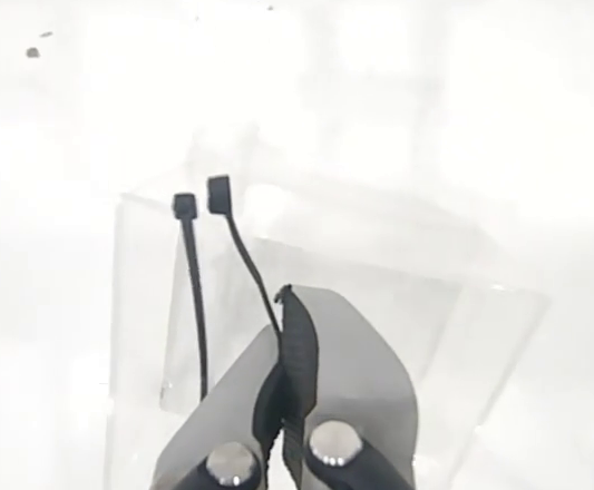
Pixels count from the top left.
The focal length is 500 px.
Input: Could you estimate how far the spot at (543,119) is from the camera in millimeters?
Output: I'd estimate 124 mm.
Input: Are the camera and the spot at (259,32) less than 210 mm apart?
Output: Yes
Input: Estimate the distance between the camera and the spot at (37,278). (in millimeters)
Output: The depth is 159 mm.
